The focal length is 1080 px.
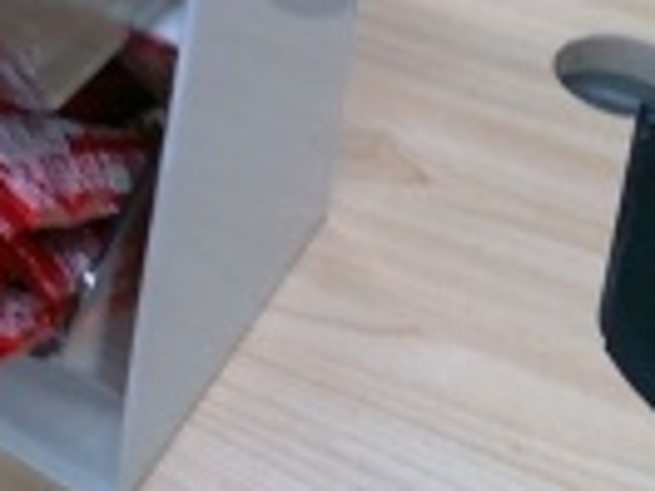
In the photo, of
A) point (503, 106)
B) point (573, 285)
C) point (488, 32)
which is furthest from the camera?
point (488, 32)

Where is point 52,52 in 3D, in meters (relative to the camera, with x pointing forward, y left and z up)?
(0.176, 0.046, 0.032)

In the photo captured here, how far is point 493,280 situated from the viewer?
34.4 centimetres

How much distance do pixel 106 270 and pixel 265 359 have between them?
3.87 inches

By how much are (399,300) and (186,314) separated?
89 millimetres

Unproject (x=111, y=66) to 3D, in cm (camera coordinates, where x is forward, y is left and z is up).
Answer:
(23.8, 4.8, 4.0)

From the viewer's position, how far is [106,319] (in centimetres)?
23.9

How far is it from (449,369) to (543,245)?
0.06 metres

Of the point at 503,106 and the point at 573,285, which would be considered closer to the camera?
the point at 573,285

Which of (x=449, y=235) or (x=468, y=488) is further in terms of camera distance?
(x=449, y=235)

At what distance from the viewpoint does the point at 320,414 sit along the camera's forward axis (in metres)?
0.30

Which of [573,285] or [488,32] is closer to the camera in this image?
[573,285]

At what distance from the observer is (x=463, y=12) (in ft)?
1.45

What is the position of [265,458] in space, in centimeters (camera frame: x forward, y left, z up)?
(29.3, 1.7, -5.5)

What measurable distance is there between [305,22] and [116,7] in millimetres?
78

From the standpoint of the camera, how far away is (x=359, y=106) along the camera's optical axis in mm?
394

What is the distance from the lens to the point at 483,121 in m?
0.40

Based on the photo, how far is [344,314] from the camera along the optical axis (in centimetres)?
32.8

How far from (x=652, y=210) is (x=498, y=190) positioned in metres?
0.27

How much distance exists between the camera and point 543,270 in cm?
35.0

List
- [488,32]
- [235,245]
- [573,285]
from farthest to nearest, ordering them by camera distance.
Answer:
1. [488,32]
2. [573,285]
3. [235,245]

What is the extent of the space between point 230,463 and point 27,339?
0.10m

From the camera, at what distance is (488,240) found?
0.36m
